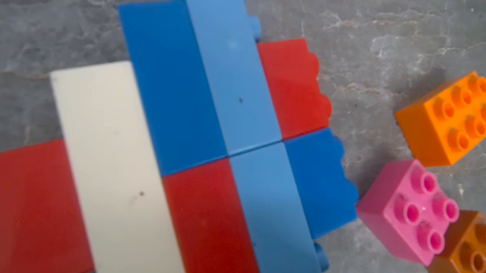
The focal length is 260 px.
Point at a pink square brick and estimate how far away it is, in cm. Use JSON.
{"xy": [406, 209], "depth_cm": 11.0}
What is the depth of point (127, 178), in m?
0.069
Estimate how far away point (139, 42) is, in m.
0.076
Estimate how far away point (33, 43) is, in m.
0.093
